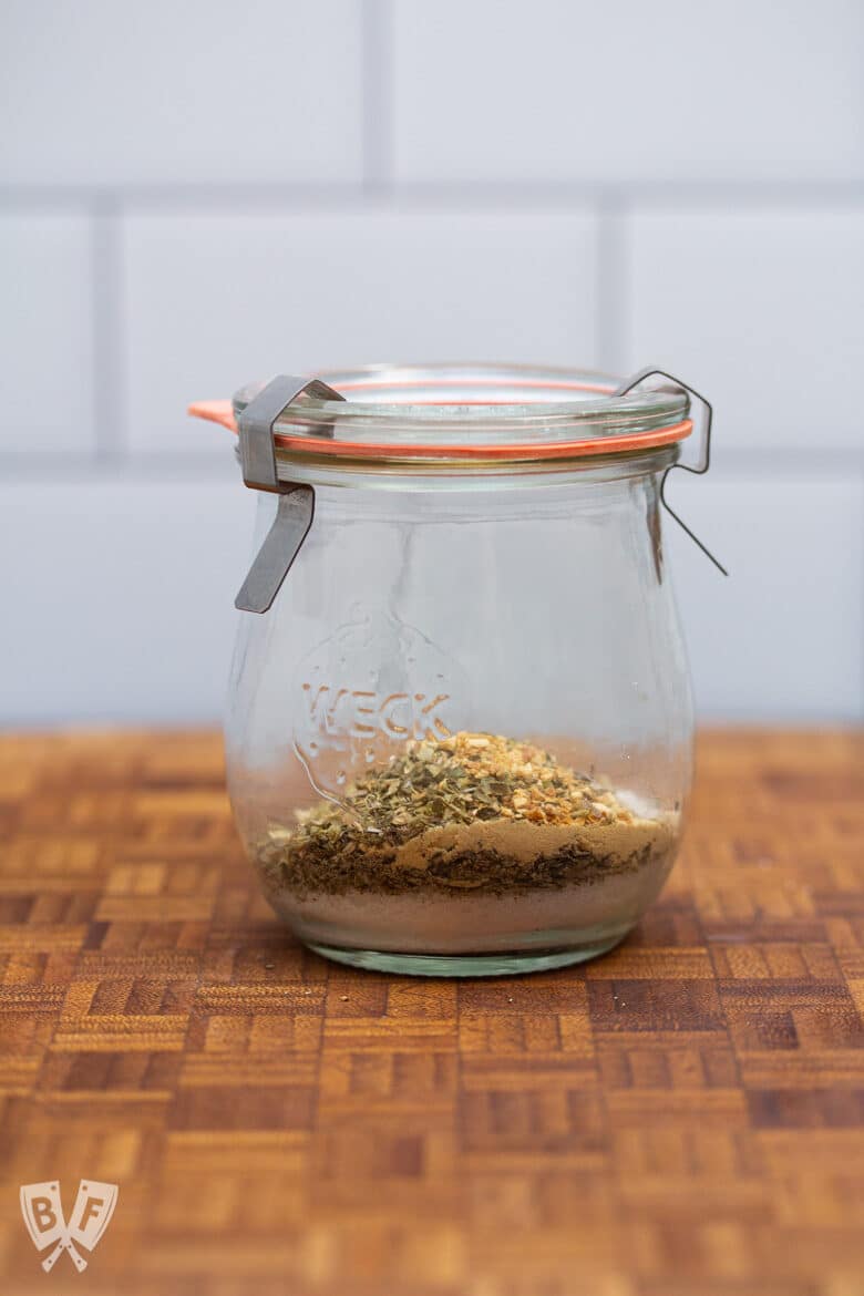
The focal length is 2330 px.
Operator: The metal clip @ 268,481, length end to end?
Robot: About 3.5 centimeters.
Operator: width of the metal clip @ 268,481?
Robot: About 1.0 centimeters.
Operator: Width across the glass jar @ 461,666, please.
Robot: About 6.8 centimeters.
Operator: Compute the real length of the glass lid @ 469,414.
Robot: About 7.2 centimeters.
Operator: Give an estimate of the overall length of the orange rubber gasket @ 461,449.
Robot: About 7.2 centimeters.
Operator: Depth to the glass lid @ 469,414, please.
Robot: About 33.3 centimeters.
